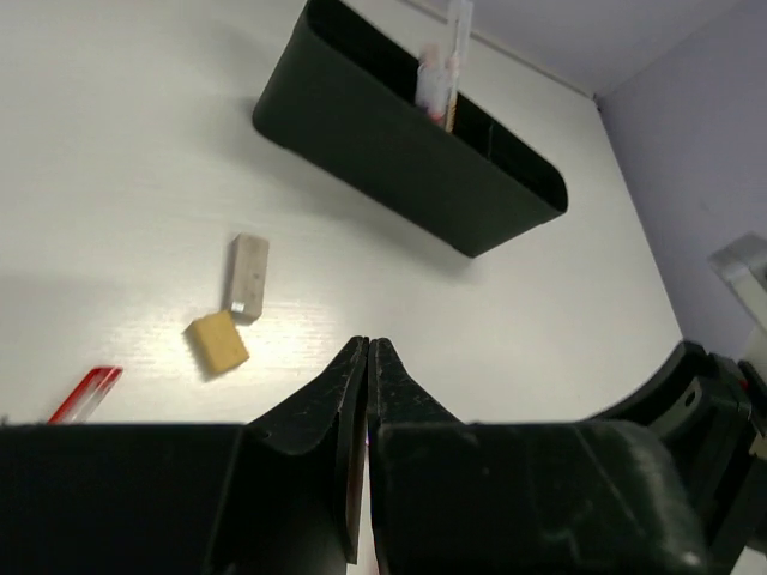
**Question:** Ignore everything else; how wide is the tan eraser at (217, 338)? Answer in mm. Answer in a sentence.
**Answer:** The estimated width of the tan eraser at (217, 338) is 22 mm.

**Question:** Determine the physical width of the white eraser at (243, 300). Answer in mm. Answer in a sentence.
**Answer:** To grasp the white eraser at (243, 300), the gripper must open about 20 mm.

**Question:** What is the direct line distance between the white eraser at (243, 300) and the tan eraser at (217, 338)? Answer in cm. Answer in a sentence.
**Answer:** In the real scene, the white eraser at (243, 300) and the tan eraser at (217, 338) are separated by 2.9 cm, point to point.

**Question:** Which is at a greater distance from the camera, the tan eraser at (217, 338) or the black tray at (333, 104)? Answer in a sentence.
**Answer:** Between the tan eraser at (217, 338) and the black tray at (333, 104), the greater distance from the camera belongs to the black tray.

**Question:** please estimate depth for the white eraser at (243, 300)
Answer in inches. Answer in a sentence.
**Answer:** The white eraser at (243, 300) lies at roughly 11.0 in from the camera.

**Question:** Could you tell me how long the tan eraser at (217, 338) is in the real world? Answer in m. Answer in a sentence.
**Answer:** The object referred to as the tan eraser at (217, 338) is roughly 0.032 m long.

